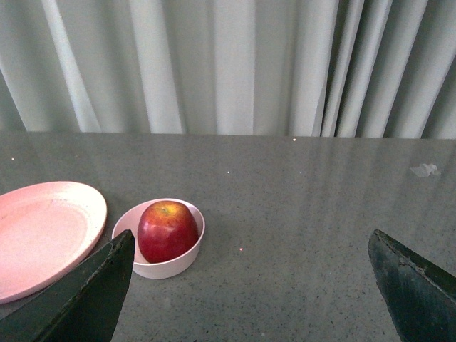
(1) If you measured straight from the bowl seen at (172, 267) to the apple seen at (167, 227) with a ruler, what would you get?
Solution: Approximately 5.0 cm.
